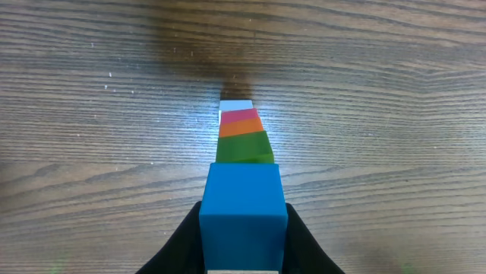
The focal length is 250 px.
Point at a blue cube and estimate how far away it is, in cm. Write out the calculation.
Position in the image: (244, 217)
Edges: (199, 216), (287, 217)
Size in the image = √((287 - 199)² + (217 - 216)²) = 88 px
Physical size ≈ 2.8 cm
Depth = focal length · physical size / size in the image = 250 · 2.8 / 88 = 8.0 cm
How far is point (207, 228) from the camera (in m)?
0.080
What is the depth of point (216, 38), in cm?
18.4
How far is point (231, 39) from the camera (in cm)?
18.5
